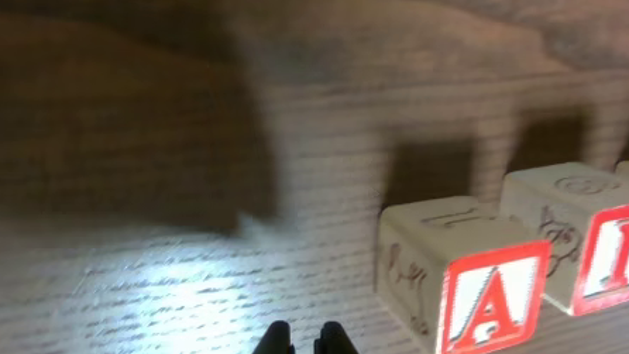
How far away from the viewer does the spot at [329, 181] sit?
11.5 centimeters
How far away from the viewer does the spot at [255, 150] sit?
10.6 centimeters
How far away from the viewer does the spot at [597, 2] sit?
12.8 centimeters
